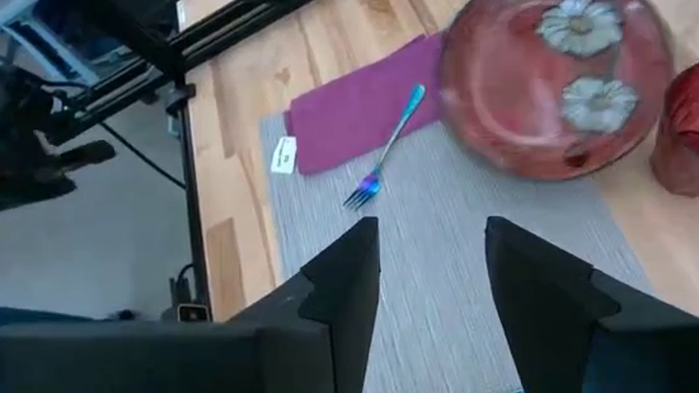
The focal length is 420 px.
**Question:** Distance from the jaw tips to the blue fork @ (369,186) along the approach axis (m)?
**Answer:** Approx. 0.356 m.

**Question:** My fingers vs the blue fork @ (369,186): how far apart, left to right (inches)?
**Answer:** 1.6 in left.

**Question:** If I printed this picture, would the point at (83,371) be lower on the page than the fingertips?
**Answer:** Yes.

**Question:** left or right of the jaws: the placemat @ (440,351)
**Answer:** Right, I think.

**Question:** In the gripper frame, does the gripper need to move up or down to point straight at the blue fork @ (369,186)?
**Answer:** Shift down.

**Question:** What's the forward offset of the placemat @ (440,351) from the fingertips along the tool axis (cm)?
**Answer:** Close to 21.8 cm.

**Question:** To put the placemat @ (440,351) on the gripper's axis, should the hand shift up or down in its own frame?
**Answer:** Shift down.

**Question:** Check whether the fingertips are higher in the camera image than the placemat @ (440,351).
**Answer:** Yes.

